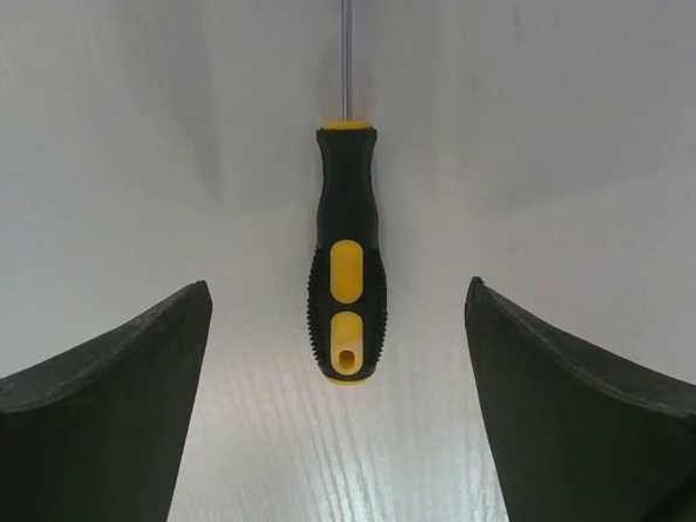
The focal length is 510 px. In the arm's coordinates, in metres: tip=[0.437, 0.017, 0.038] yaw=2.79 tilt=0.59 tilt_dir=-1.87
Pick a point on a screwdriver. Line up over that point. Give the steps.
Screwdriver: pixel (347, 275)
Where the gripper would land: (336, 292)
Error right in the picture ≈ 0.003 m
Error up in the picture ≈ 0.005 m
Picture right, in the arm's axes = (cos(yaw), sin(yaw)) = (cos(2.79), sin(2.79)) = (-0.939, 0.344)
Picture up, in the arm's axes = (-sin(yaw), cos(yaw)) = (-0.344, -0.939)
Move = error right · picture right + error up · picture up = 0.003 · (-0.939, 0.344) + 0.005 · (-0.344, -0.939) = (-0.005, -0.004) m
New position = tip + move = (0.437, 0.017) + (-0.005, -0.004) = (0.432, 0.013) m
Length of the move = √((-0.005)² + (-0.004)²) = 0.006 m
Already lined up (within 0.02 m)? 0.006 < 0.02, so yes
